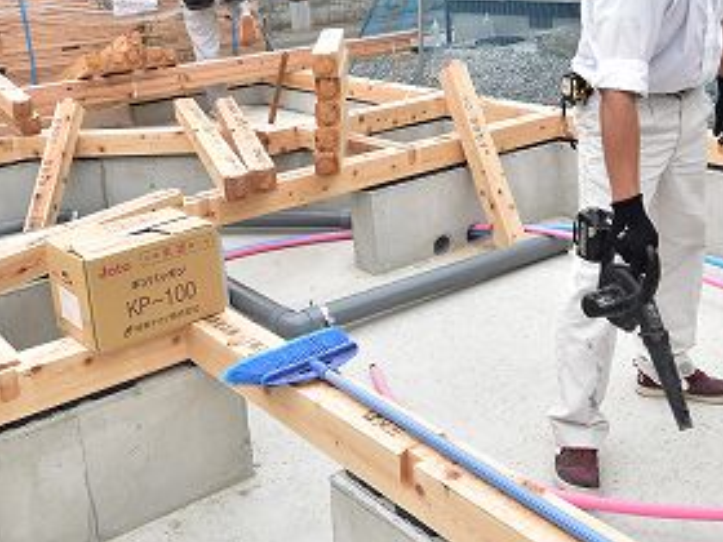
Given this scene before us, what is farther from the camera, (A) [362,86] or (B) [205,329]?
(A) [362,86]

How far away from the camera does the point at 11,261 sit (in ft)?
9.01

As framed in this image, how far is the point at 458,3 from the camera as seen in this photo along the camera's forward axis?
308 inches

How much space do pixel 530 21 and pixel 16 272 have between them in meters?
5.61

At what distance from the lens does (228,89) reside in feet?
23.3

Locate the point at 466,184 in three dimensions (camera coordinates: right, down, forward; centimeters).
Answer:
(48, -40, 450)

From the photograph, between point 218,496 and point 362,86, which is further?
point 362,86

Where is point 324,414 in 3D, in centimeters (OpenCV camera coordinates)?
(-7, 30, 211)

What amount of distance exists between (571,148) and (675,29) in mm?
2346

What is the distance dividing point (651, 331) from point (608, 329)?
248 mm

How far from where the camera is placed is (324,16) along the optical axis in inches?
549

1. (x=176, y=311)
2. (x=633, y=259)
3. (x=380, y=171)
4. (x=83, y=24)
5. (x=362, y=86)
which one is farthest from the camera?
(x=83, y=24)

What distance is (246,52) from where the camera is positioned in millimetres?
7391

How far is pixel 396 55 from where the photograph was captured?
814 cm

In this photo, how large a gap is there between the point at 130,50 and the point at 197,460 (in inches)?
161

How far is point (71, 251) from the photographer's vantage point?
2446 millimetres

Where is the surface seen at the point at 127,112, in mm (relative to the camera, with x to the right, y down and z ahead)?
(-1560, -1075, 6695)

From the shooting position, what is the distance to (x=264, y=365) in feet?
7.39

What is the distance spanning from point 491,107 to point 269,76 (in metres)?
2.14

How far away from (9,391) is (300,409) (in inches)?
27.3

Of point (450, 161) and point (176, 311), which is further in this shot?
point (450, 161)

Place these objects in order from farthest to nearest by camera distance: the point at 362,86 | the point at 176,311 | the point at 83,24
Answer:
the point at 83,24 > the point at 362,86 > the point at 176,311

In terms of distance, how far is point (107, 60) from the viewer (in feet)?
20.5
